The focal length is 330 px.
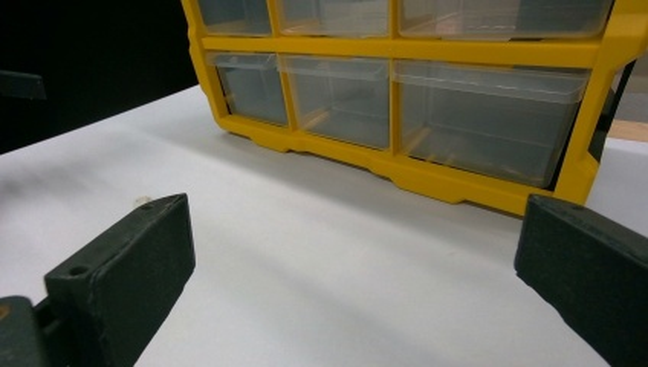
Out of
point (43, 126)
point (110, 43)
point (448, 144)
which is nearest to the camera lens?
point (448, 144)

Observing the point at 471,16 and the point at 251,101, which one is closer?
the point at 471,16

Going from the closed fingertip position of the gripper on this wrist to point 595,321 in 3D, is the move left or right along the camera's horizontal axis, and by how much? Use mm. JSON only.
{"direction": "right", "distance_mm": 49}

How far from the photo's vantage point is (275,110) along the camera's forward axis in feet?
1.185

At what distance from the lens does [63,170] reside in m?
0.410

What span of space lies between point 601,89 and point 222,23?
33.0 centimetres

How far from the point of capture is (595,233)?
69 mm

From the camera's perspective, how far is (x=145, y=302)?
0.070m

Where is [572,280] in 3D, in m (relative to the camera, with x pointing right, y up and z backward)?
(0.057, -0.022, -0.075)

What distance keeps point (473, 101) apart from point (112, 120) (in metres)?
0.563

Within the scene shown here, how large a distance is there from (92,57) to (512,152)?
1.249 m

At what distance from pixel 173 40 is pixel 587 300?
4.688ft

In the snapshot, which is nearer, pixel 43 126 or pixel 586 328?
pixel 586 328

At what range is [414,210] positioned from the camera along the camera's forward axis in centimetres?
25.7

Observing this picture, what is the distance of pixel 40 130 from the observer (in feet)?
3.280

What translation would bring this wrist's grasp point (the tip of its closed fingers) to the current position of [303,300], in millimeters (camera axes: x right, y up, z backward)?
(-21, -62, -88)

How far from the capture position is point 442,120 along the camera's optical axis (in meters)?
0.246

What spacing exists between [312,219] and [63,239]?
22.0 centimetres

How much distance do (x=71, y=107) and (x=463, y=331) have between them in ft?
4.166

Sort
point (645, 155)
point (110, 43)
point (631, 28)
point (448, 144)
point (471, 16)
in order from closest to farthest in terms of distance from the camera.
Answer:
point (631, 28), point (471, 16), point (448, 144), point (645, 155), point (110, 43)

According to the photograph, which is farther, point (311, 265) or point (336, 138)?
point (336, 138)

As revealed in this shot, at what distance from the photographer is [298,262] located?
0.748 feet

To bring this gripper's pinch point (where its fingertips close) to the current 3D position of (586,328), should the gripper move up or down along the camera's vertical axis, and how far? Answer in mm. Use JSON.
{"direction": "down", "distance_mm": 24}

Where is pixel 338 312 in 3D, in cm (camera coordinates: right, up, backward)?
(0.9, -7.4, -19.0)

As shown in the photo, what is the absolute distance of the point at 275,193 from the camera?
0.304 metres

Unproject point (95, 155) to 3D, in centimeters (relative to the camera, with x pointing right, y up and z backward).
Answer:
(-30.2, 3.9, -43.8)

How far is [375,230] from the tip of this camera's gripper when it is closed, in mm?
137
